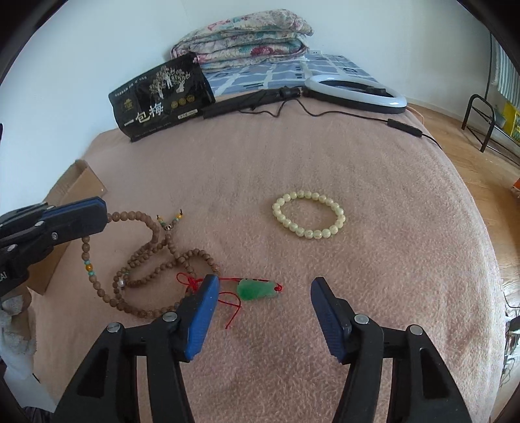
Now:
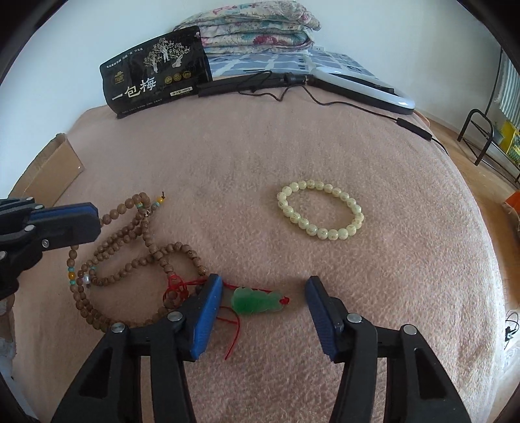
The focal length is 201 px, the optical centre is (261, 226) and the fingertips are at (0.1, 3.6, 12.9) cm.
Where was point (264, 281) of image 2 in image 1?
[262, 273]
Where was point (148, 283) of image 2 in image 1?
[174, 281]
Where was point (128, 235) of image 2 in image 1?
[156, 246]
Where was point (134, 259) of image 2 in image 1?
[162, 264]
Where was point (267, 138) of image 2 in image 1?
[265, 157]
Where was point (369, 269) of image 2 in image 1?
[349, 261]
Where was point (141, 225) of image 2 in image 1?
[165, 237]
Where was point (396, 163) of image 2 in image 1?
[380, 165]
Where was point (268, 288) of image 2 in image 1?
[266, 278]
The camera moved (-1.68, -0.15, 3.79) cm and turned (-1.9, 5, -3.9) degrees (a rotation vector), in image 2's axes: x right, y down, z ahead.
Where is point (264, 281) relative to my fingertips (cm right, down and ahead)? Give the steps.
In image 1: (262, 273)
Lens distortion: small
Corrected for the turn = (262, 273) rotated by (1.9, -5, 3.9) degrees = (242, 266)
Parallax in x = 242 − 264 = -22 px
Pixels from centre = 242 − 261 = -19 px
Depth = (focal length × move right − pixels from centre × move ahead) / parallax = (201 × (-1.68) − (-19) × 3.79) / (-22) = (-337.68 − (-72.01)) / (-22) = -265.67 / (-22) = 12.1 cm
Right of the camera = (x − centre x) × depth / focal length = (264 − 261) × 12.1 / 201 = 0.2 cm
Down from the camera = (y − centre y) × depth / focal length = (281 − 226) × 12.1 / 201 = 3.3 cm
From the fingertips = (right, down, depth) − fingertips = (0.2, 3.3, 12.1) − (0.1, 3.6, 12.9) = (0.1, -0.3, -0.8) cm
Between the fingers? yes
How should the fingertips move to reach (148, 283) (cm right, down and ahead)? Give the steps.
In image 1: (174, 281)
Lens distortion: too large to triangulate
Estimated depth ≈ 12.1 cm
Right of the camera ≈ -7.9 cm
Down from the camera ≈ 4.0 cm
From the fingertips = (right, down, depth) − fingertips = (-7.9, 4.0, 12.1) − (0.1, 3.6, 12.9) = (-8.0, 0.4, -0.8) cm
Between the fingers? no
